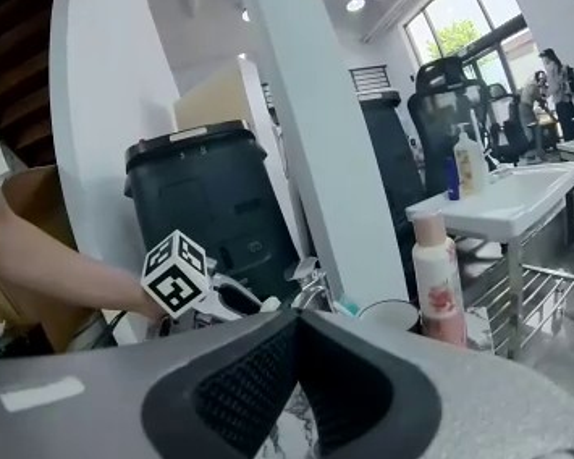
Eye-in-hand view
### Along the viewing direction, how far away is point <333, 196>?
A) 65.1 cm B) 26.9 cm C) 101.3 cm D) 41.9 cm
A

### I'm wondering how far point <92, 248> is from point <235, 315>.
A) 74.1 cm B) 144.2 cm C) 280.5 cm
A

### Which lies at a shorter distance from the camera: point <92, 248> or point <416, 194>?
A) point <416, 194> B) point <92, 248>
B

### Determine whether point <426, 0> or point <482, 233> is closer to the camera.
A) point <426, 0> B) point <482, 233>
B

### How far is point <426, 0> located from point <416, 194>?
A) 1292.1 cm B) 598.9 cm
B

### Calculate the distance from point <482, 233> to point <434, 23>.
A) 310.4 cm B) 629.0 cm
B

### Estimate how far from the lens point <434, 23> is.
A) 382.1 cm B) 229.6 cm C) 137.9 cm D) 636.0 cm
A

